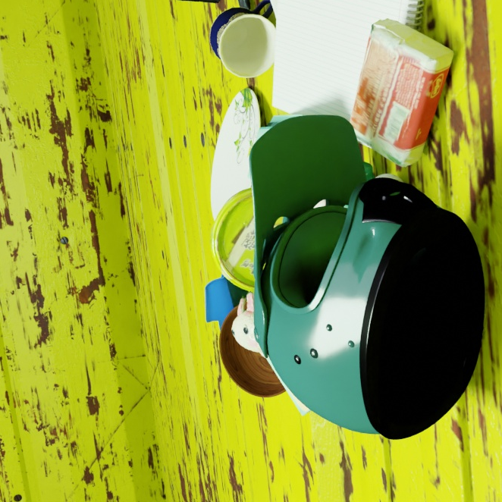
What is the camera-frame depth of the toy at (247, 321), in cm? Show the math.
Opposite edges: (248, 292), (259, 355)
Actual size parallel to the image plane ≈ 8.4 cm
Apparent size = sqrt((259 - 248)^2 + (355 - 292)^2) = 64 px
Focal length ≈ 700 px
Depth = focal length * actual size / apparent size = 700 * 8.4 / 64 = 91.9 cm
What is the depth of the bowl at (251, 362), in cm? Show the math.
Opposite edges: (228, 314), (274, 396)
Actual size parallel to the image plane ≈ 14.6 cm
Apparent size = sqrt((274 - 228)^2 + (396 - 314)^2) = 94 px
Depth = focal length * actual size / apparent size = 700 * 14.6 / 94 = 108.7 cm
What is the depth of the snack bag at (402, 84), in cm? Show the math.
Opposite edges: (417, 30), (377, 152)
Actual size parallel to the image plane ≈ 11.7 cm
Apparent size = sqrt((417 - 377)^2 + (152 - 30)^2) = 128 px
Depth = focal length * actual size / apparent size = 700 * 11.7 / 128 = 64.0 cm
